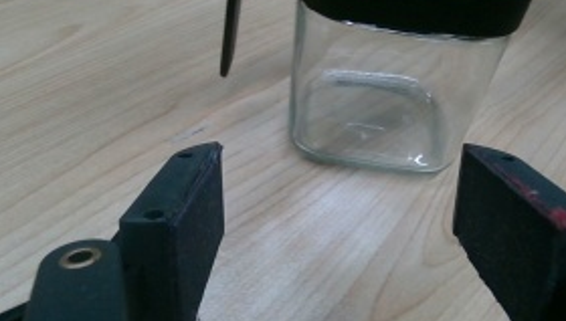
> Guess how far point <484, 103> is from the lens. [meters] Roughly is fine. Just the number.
0.22
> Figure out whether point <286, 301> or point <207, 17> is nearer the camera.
point <286, 301>
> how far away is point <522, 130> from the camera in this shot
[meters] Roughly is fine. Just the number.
0.21
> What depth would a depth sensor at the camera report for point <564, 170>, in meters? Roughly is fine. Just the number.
0.19
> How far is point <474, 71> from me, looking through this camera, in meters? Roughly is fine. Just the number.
0.14
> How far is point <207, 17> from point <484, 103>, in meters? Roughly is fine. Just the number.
0.16
